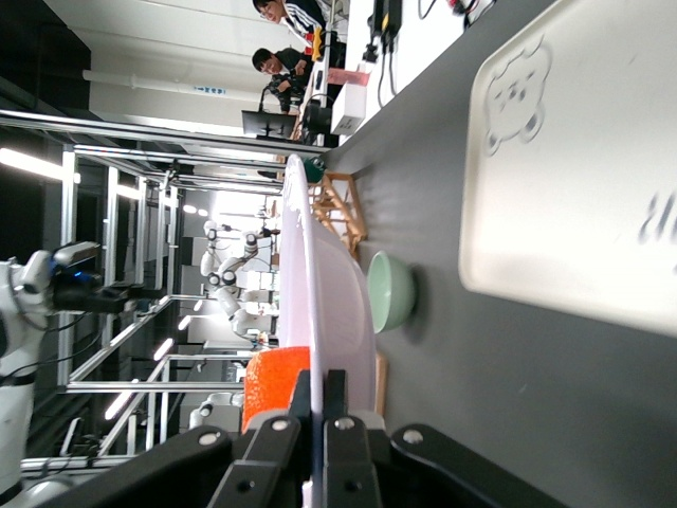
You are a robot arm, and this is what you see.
### How much farther away does the spot at pixel 538,202 sit than the spot at pixel 606,176, in inches?
2.9 inches

### How much farther away does the spot at pixel 650,153 sit than the spot at pixel 174,449, in inches?
6.4 inches

### How much farther away does the spot at pixel 368,148 sit than the spot at pixel 627,30, in inches?
29.5 inches

